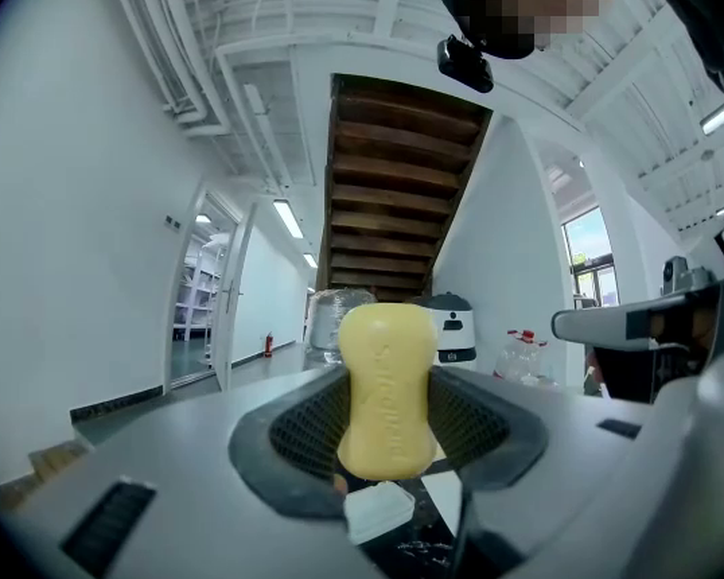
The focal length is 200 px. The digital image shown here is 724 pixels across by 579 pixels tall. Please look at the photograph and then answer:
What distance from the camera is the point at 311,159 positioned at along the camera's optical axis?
176.5 cm

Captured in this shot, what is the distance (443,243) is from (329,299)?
1.38 meters

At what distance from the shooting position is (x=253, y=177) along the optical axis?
2039 millimetres

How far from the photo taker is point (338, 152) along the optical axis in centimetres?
151.0

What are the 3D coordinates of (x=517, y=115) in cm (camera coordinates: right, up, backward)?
(111.3, 128.5, -91.9)

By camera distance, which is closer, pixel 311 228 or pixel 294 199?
pixel 294 199

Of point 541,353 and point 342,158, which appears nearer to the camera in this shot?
point 541,353

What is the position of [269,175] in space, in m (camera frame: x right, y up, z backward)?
(-1.018, 1.192, -1.929)

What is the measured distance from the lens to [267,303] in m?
3.65

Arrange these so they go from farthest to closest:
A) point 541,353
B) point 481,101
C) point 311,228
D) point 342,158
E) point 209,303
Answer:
1. point 311,228
2. point 209,303
3. point 342,158
4. point 481,101
5. point 541,353

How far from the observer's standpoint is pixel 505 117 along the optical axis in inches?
41.94

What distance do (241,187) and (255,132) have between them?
101.1 cm

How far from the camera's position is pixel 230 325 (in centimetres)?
182.2

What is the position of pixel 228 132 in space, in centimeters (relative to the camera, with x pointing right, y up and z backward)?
(-116.0, 125.7, -127.8)

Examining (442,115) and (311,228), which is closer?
(442,115)

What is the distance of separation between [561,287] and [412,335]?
122.4 centimetres

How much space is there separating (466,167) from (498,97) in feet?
2.17

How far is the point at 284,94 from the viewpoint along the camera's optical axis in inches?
48.22

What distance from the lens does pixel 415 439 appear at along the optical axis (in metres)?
0.09

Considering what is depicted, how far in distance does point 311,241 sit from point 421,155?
3.02 metres

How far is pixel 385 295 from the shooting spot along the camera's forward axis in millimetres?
2636

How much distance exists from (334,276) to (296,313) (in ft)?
9.47

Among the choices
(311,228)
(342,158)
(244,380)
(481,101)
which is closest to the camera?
(481,101)
